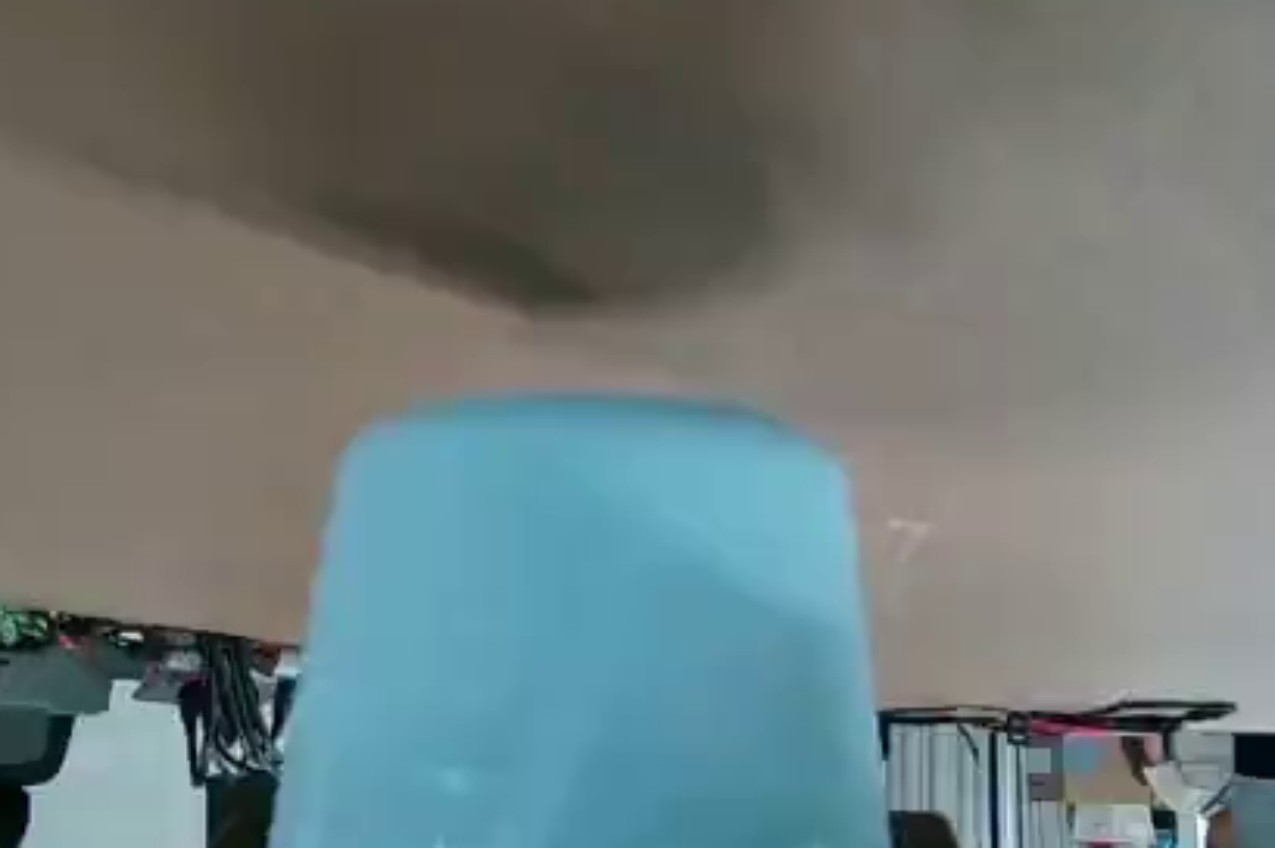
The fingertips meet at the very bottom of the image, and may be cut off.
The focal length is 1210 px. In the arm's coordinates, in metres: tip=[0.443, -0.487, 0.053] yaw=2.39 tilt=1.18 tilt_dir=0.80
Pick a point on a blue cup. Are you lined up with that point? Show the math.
Blue cup: pixel (568, 777)
Spot straight below the gripper: (631, 354)
Gap right in the image ≈ 0.001 m
Gap up in the image ≈ 0.057 m (measured in the arm's xy plane; from this camera angle, the point appears below the landing spot)
Image right, in the arm's axes = (cos(yaw), sin(yaw)) = (cos(2.39), sin(2.39)) = (-0.731, 0.683)
Image up, in the arm's axes = (-sin(yaw), cos(yaw)) = (-0.683, -0.731)
Move = gap right × image right + gap up × image up = 0.001 × (-0.731, 0.683) + 0.057 × (-0.683, -0.731) = (-0.040, -0.041) m
Goal = tip + move = (0.443, -0.487) + (-0.040, -0.041) = (0.403, -0.528) m
Length of the move = √((-0.040)² + (-0.041)²) = 0.057 m
Lined up (within 0.02 m)? 0.057 ≥ 0.02, so no
